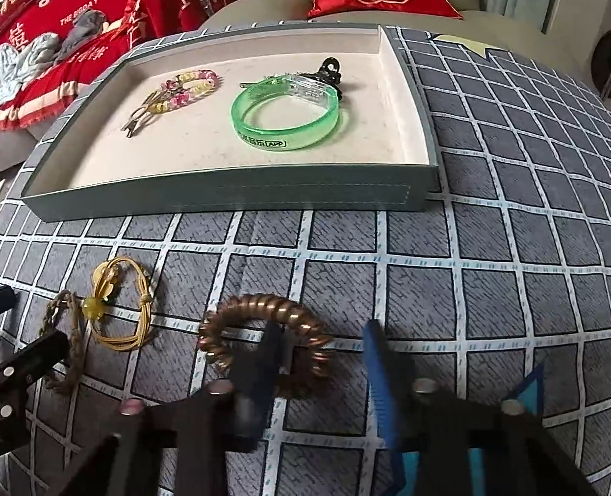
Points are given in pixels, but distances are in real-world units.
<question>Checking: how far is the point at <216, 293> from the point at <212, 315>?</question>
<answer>19 millimeters</answer>
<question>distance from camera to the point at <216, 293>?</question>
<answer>142 millimeters</answer>
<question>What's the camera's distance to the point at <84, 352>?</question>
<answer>129 millimeters</answer>
